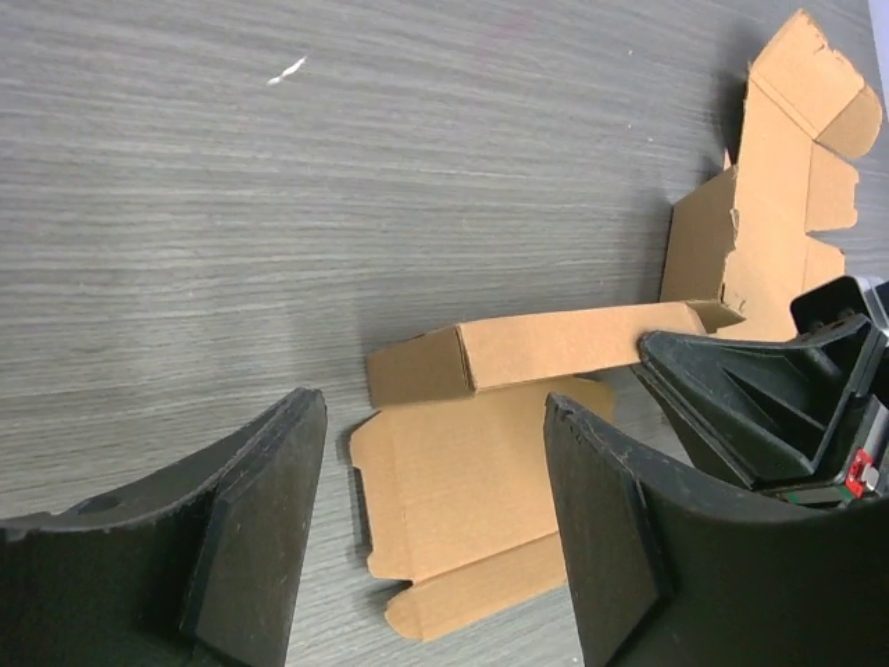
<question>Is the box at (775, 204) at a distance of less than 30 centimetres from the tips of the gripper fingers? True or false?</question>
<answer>false</answer>
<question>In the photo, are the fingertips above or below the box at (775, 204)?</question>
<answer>below</answer>
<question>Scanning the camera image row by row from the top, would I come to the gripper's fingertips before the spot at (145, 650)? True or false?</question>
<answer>true</answer>
